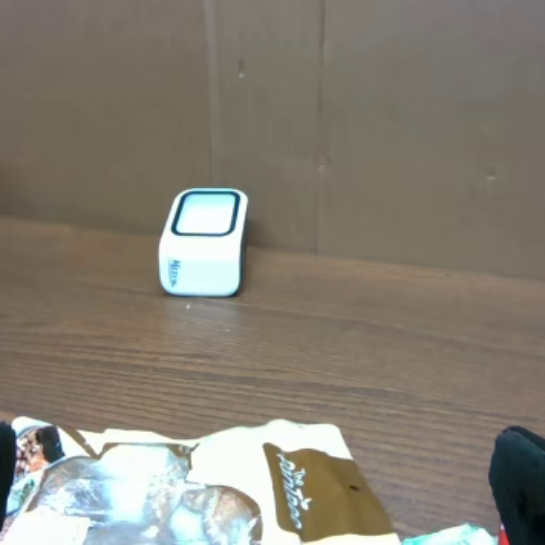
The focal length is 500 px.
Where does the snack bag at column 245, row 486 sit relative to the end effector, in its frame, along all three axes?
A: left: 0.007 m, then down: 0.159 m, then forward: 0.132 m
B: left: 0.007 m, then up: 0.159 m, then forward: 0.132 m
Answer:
A
